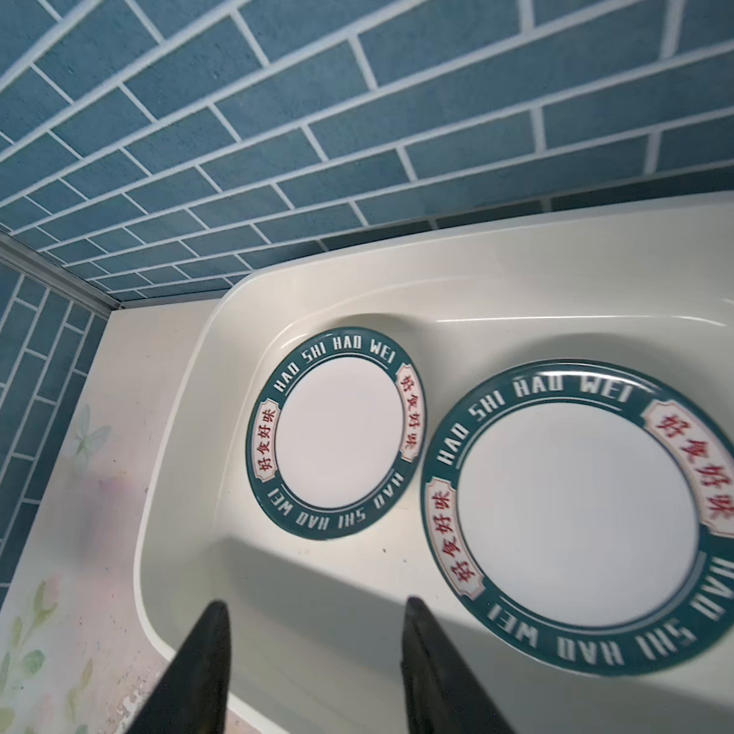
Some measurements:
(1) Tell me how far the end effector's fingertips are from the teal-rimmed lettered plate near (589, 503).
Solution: 10.4 in
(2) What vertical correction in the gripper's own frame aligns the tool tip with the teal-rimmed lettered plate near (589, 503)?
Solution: 4.1 in down
